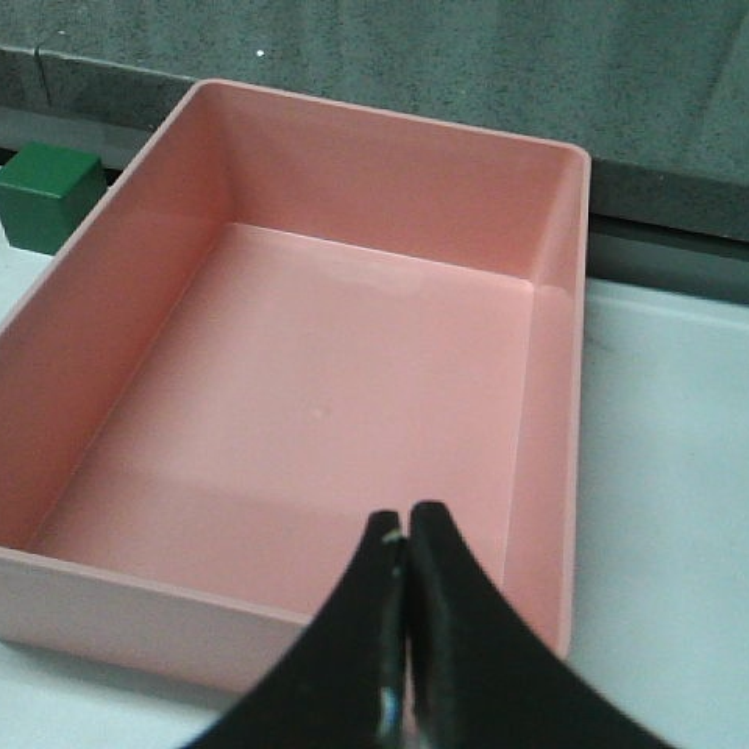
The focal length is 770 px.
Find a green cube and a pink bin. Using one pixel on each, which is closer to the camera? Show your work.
Green cube: at (46, 194), depth ≈ 46.5 cm
Pink bin: at (220, 610), depth ≈ 24.9 cm
Comparison: 24.9 < 46.5
Closer to the camera: pink bin
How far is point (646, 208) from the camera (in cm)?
48.4
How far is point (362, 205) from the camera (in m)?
0.507
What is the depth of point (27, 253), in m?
0.492
